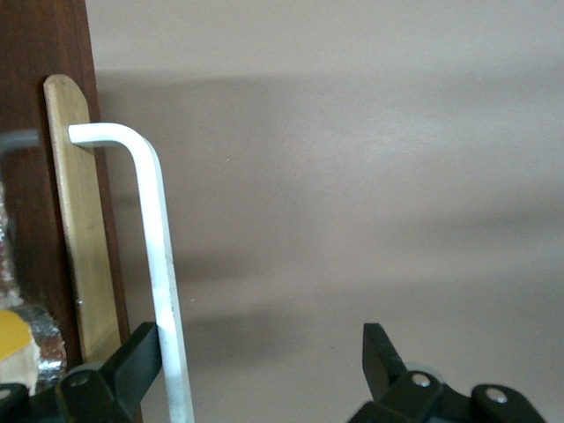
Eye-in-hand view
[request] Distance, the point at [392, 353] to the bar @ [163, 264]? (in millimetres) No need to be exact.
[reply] 95
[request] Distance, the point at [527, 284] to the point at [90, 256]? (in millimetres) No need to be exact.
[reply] 334
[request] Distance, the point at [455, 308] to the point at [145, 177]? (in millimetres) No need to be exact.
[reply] 275
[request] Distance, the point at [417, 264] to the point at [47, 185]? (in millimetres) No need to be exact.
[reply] 267
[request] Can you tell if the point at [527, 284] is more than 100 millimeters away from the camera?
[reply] yes
